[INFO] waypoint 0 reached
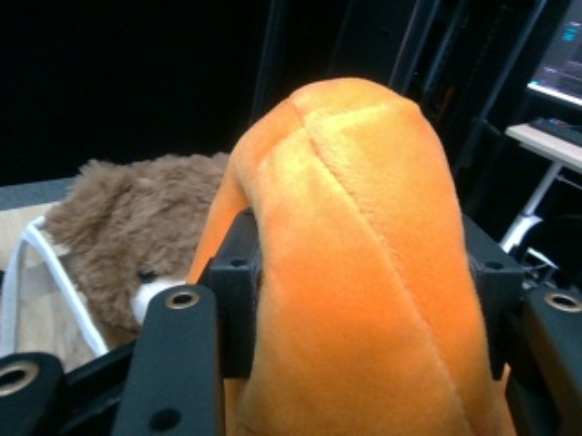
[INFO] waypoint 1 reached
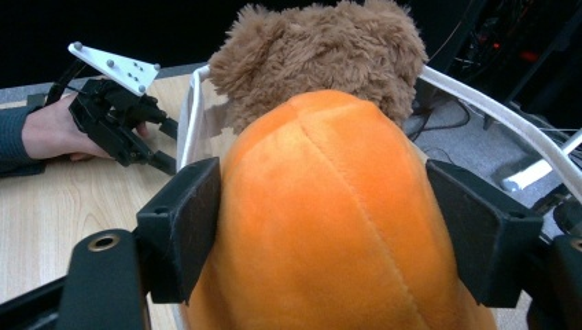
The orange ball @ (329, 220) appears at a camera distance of 74 millimeters.
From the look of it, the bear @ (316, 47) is 176 millimeters from the camera.
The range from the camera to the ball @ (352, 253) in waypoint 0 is 71 millimeters.
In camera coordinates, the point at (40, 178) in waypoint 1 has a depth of 360 millimeters.
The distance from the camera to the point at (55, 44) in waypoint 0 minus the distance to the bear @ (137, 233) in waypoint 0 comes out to 928 millimeters.
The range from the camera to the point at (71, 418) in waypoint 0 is 63 millimeters.
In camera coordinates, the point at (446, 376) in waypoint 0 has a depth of 66 millimeters.
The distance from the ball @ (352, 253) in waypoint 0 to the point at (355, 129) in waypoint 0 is 27 millimeters.
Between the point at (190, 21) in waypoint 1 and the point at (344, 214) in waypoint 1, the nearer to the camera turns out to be the point at (344, 214) in waypoint 1.
